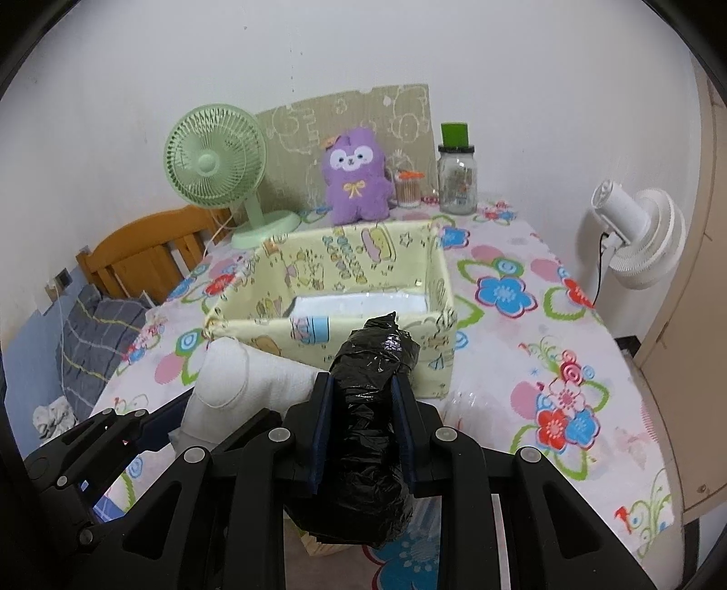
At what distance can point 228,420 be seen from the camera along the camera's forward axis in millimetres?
109

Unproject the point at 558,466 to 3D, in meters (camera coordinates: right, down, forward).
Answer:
(0.154, 0.121, 0.152)

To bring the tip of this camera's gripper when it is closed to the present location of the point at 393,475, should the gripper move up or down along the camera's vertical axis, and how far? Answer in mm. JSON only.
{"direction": "down", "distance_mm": 26}

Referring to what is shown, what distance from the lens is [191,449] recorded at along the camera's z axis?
0.212ft

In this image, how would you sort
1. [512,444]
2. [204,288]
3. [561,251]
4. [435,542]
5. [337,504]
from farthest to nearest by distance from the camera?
1. [561,251]
2. [204,288]
3. [512,444]
4. [435,542]
5. [337,504]

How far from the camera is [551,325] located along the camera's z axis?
261mm

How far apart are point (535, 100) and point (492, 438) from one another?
71.1cm

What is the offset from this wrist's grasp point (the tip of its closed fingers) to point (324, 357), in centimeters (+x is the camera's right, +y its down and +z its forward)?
(-2.8, -0.3, 7.1)

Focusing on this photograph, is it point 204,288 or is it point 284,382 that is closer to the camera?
point 284,382

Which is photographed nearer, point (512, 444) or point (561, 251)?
point (512, 444)

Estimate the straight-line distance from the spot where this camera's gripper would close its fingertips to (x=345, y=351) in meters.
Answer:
0.02

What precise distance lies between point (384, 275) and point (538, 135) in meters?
0.58

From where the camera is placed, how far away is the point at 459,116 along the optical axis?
0.49 m

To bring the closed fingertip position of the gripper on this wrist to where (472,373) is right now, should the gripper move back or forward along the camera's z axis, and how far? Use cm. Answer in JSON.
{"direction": "forward", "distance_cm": 11.1}

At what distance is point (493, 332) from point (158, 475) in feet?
1.25

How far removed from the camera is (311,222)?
0.60 meters

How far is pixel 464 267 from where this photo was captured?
37.0 centimetres

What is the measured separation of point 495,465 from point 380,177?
553 mm

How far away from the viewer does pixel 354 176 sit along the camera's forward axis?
0.51 meters

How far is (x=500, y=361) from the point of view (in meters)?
0.24

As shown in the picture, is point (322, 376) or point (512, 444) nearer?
point (322, 376)

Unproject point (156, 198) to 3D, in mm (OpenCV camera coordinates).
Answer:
(-642, -355, 652)

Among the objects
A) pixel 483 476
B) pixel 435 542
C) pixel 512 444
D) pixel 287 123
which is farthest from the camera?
pixel 287 123

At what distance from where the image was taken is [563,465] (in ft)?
0.50

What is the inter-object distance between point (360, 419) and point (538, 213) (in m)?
0.76

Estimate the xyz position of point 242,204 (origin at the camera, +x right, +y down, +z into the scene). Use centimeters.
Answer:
(-32.6, -29.3, 68.0)

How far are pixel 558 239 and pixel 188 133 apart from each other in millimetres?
933
